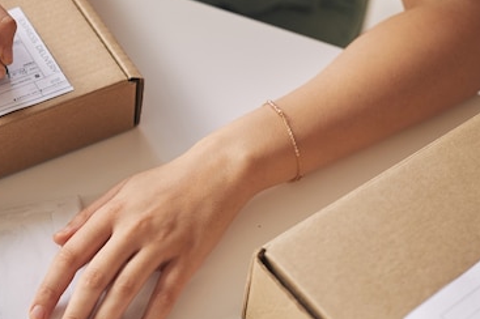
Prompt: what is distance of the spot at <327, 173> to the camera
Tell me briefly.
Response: Relative to the camera, the spot at <327, 173> sits at a depth of 99.9 cm.

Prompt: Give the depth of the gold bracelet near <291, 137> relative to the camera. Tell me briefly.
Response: The depth of the gold bracelet near <291, 137> is 97.7 cm.

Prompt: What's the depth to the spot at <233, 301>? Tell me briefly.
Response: From the viewpoint of this photo, the spot at <233, 301> is 93.0 cm away.

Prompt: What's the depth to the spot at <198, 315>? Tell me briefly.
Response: In this image, the depth of the spot at <198, 315> is roughly 92.3 cm.

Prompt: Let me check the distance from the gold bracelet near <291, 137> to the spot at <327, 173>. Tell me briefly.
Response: The distance of the gold bracelet near <291, 137> from the spot at <327, 173> is about 4.9 cm.

